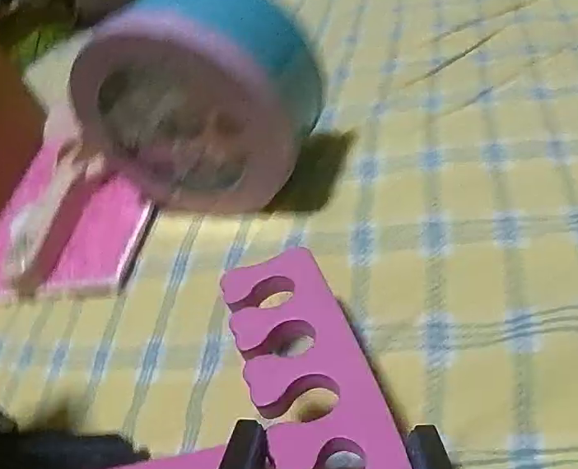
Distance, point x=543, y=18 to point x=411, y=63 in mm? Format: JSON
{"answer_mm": 99}
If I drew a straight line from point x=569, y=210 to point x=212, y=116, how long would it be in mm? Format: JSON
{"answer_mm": 144}
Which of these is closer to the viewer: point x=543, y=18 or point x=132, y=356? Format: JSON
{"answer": "point x=132, y=356"}
